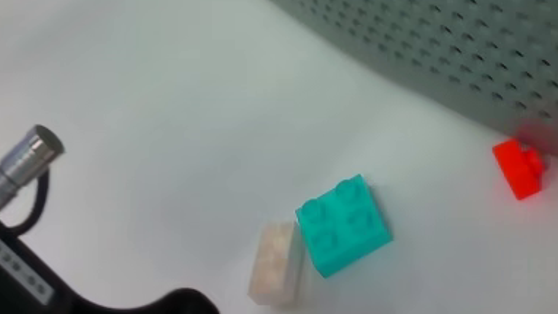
How far should the jaws open to grab the pale block @ (276, 262)?
Answer: 0.020 m
How much length does the pale block @ (276, 262) have?
a. 0.069 m b. 0.018 m c. 0.035 m
Answer: c
Estimate, in the real 3D scene, the distance from the pale block @ (276, 262) to the teal block @ (345, 225).
a. 0.032 m b. 0.051 m
Answer: a
